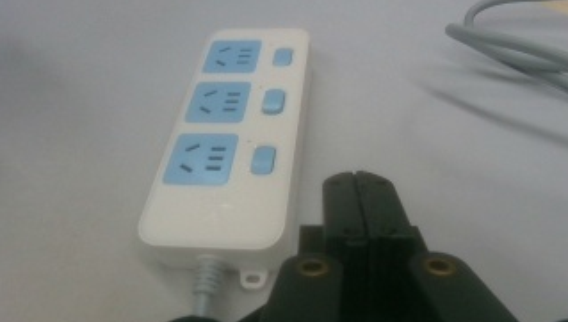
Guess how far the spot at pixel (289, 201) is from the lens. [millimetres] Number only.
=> 190
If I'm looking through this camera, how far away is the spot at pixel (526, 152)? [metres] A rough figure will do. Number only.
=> 0.22
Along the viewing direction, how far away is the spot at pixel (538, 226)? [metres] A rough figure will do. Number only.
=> 0.19
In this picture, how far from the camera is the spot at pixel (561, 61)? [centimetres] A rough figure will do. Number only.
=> 20
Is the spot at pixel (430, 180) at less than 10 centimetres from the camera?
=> No
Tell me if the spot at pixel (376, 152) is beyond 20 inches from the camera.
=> No
